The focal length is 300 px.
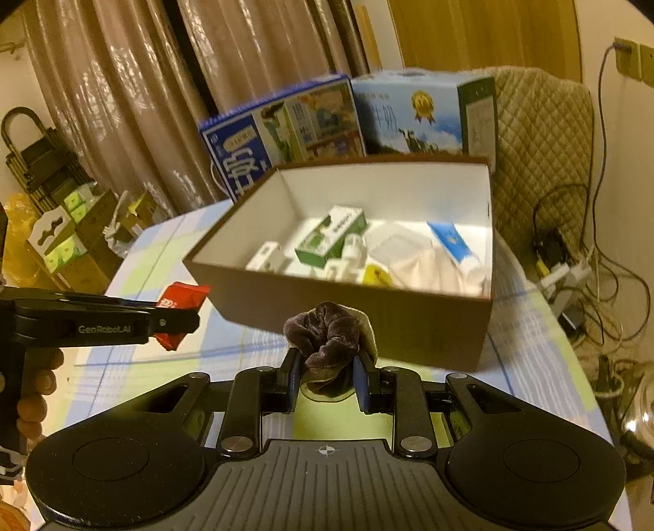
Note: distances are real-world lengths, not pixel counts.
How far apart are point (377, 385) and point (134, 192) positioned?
2022 mm

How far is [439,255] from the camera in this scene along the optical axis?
13.00 inches

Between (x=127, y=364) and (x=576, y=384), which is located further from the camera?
(x=127, y=364)

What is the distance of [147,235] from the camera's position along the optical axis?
2.411ft

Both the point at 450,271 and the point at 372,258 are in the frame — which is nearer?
the point at 450,271

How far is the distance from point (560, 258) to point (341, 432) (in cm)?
77.0

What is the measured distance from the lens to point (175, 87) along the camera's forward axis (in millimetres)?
1177

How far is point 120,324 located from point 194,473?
0.426ft

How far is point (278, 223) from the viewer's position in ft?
1.690

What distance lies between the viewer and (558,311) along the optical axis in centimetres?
56.2

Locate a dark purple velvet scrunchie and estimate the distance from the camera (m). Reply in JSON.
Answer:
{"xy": [327, 333], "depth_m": 0.140}

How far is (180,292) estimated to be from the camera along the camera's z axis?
9.01 inches

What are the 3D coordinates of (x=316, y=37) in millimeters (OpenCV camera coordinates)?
(-48, -1080, 1028)

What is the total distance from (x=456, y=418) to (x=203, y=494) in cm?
6.5

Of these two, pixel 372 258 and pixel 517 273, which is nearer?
pixel 517 273

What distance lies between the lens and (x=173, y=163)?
1519mm

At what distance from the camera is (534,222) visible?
0.671 meters

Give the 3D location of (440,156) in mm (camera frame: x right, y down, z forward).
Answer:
(152, -169, 367)
